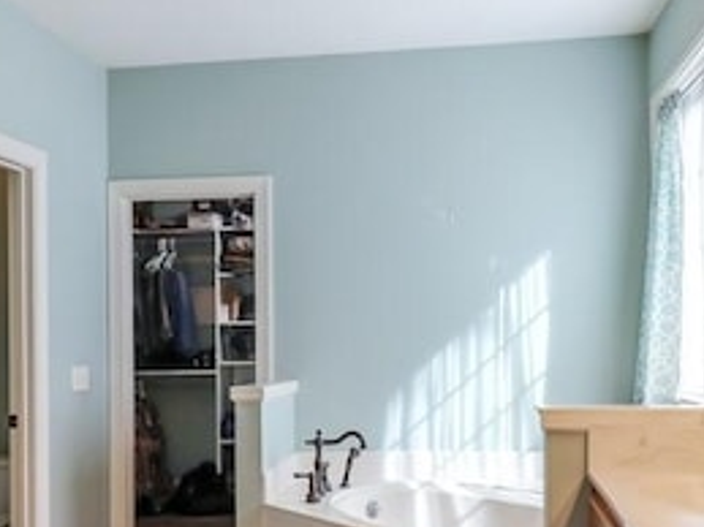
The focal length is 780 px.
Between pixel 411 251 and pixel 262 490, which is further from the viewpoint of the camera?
pixel 411 251

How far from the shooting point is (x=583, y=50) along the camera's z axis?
388 centimetres

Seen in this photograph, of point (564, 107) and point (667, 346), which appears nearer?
point (667, 346)

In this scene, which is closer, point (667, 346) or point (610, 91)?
point (667, 346)

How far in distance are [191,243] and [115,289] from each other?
1164 mm

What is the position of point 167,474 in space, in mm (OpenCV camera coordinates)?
(-1256, 1451, 5201)

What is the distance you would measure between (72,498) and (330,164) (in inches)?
81.6

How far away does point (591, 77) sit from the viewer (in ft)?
12.7

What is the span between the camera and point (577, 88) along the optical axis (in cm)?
388

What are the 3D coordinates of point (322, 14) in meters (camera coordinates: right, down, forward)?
(-0.13, -1.09, 3.62)

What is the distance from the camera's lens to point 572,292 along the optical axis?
380 centimetres

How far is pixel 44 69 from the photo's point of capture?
3704 mm

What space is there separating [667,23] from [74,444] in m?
3.28

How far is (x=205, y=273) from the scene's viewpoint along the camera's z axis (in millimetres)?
5203

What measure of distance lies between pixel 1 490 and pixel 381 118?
8.70 ft

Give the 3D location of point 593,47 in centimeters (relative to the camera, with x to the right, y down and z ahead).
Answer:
(118, -103, 388)

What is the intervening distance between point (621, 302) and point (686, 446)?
73.2 inches

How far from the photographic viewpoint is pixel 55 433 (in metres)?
3.50

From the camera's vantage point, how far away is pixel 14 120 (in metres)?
3.42

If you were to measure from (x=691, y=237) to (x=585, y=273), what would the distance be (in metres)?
0.74

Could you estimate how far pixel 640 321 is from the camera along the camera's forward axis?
367 cm
